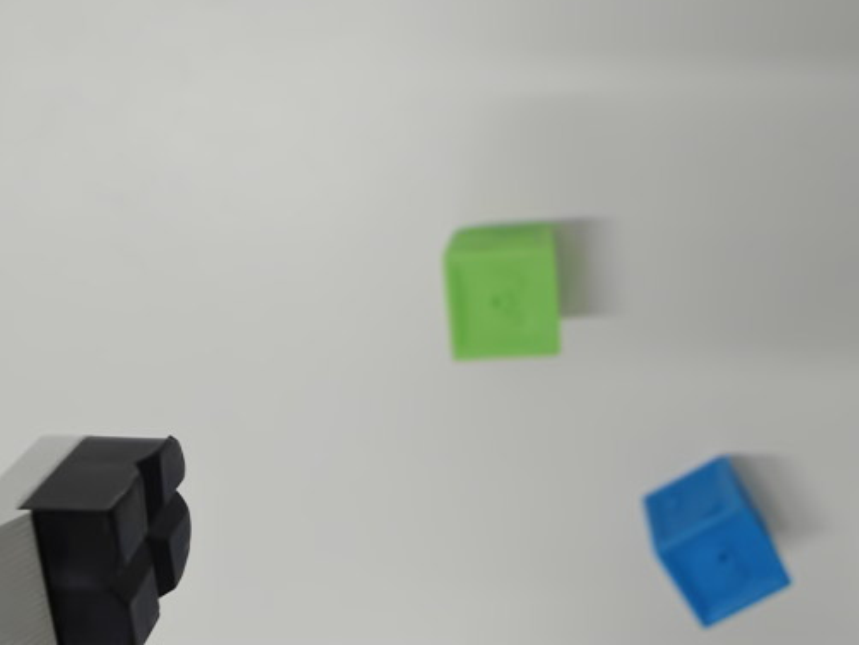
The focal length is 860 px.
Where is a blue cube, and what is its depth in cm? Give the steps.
Position in the image: (716, 541)
Opposite edges: (664, 567), (761, 516)
Apparent size = √((761 - 664)² + (567 - 516)²) = 110 px
Physical size ≈ 5.6 cm
Distance from the camera = focal length · physical size / apparent size = 860 · 5.6 / 110 = 43.8 cm
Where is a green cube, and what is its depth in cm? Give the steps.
Position in the image: (503, 289)
Opposite edges: (497, 227), (507, 358)
Apparent size = √((507 - 497)² + (358 - 227)²) = 131 px
Physical size ≈ 6.9 cm
Distance from the camera = focal length · physical size / apparent size = 860 · 6.9 / 131 = 45.3 cm
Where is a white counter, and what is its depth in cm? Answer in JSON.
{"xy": [245, 81], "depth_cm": 44.6}
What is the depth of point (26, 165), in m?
0.458
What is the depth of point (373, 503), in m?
0.502
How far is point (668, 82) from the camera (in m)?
0.444
